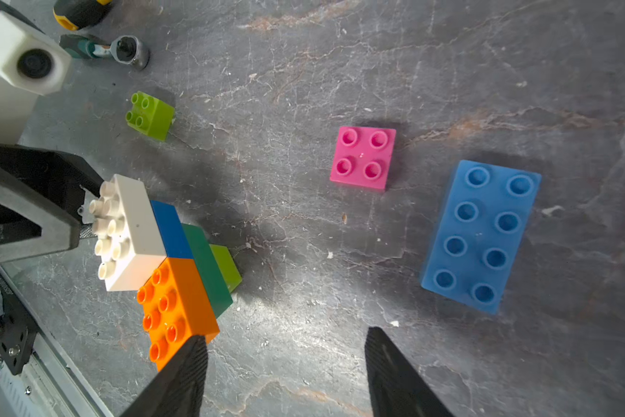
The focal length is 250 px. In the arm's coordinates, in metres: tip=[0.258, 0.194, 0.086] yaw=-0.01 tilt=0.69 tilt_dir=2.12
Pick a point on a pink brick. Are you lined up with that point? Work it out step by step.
Pink brick: at (363, 159)
Where the gripper would land if lowered straight down: (328, 307)
Offset right in the image ≈ 0.027 m
Offset up in the image ≈ 0.085 m
Image right, in the arm's axes = (cos(yaw), sin(yaw)) = (cos(-0.01), sin(-0.01)) = (1.000, -0.010)
Image up, in the arm's axes = (-sin(yaw), cos(yaw)) = (0.010, 1.000)
Move = offset right * image right + offset up * image up = 0.027 * (1.000, -0.010) + 0.085 * (0.010, 1.000) = (0.028, 0.085) m
Goal = tip + move = (0.258, 0.194) + (0.028, 0.085) = (0.286, 0.279) m
Length of the move = sqrt(0.028^2 + 0.085^2) = 0.089 m
Lined up (within 0.02 m)? 0.089 >= 0.02, so no
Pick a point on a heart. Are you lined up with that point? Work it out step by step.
Heart: at (170, 260)
Where the gripper would land if lowered straight down: (328, 307)
Offset right in the image ≈ -0.075 m
Offset up in the image ≈ 0.030 m
Image right, in the arm's axes = (cos(yaw), sin(yaw)) = (cos(-0.01), sin(-0.01)) = (1.000, -0.010)
Image up, in the arm's axes = (-sin(yaw), cos(yaw)) = (0.010, 1.000)
Move = offset right * image right + offset up * image up = -0.075 * (1.000, -0.010) + 0.030 * (0.010, 1.000) = (-0.075, 0.031) m
Goal = tip + move = (0.258, 0.194) + (-0.075, 0.031) = (0.183, 0.225) m
Length of the move = sqrt((-0.075)^2 + 0.031^2) = 0.081 m
Lined up (within 0.02 m)? 0.081 >= 0.02, so no
